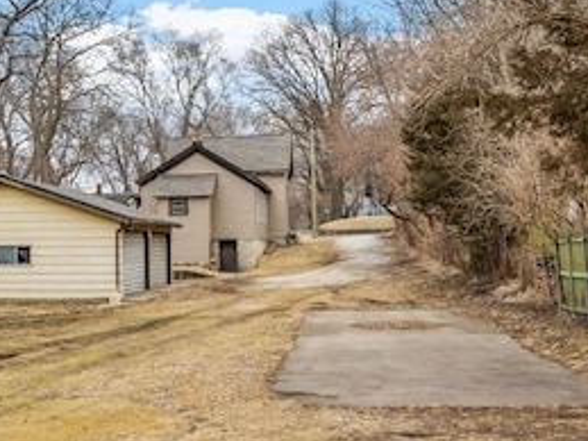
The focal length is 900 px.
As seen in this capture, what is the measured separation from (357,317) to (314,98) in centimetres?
4445

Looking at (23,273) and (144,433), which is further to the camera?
(23,273)

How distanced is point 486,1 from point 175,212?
32605mm

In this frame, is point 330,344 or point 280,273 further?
point 280,273

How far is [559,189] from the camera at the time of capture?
14.7m

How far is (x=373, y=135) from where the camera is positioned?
118 ft

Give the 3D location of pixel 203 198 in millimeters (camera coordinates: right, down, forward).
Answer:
(-4022, -940, 39273)

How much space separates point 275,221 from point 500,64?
3287 cm

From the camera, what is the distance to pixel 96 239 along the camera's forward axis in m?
23.5

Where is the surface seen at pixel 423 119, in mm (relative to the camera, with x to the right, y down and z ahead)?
(2635, -2120, 19735)

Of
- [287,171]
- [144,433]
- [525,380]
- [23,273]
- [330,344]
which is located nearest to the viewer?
[144,433]

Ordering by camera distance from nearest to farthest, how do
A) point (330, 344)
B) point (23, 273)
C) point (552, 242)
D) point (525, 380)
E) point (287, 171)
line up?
1. point (525, 380)
2. point (330, 344)
3. point (552, 242)
4. point (23, 273)
5. point (287, 171)

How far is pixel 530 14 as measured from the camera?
303 inches

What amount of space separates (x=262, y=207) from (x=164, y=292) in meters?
17.8

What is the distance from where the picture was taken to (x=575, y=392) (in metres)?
9.48

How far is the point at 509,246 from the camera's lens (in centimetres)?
2190

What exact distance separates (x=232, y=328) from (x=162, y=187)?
949 inches

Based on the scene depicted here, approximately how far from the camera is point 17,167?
169ft

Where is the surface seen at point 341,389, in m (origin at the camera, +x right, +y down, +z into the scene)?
(0.46, 1.75, 9.45)

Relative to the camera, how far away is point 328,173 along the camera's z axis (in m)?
64.9

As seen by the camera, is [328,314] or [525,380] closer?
[525,380]

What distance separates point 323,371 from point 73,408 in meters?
3.25

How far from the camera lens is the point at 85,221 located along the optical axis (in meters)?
23.6
